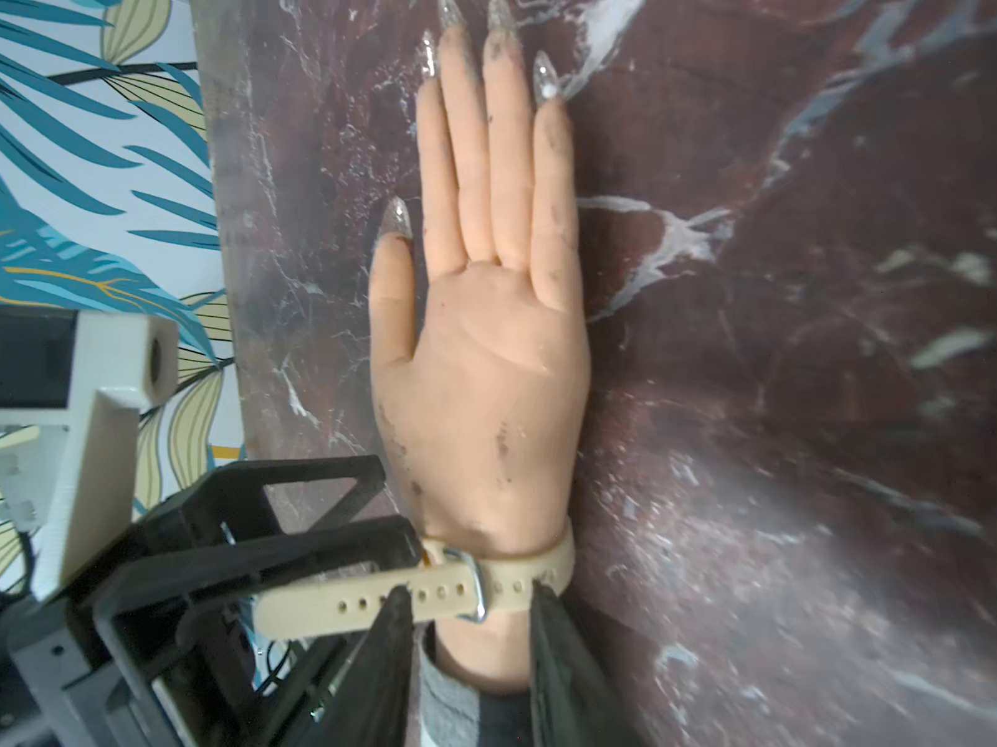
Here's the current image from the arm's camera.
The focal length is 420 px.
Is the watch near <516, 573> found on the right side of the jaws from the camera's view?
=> Yes.
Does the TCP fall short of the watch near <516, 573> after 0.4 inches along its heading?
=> Yes.
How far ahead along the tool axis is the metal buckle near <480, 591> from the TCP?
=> 1.8 centimetres.
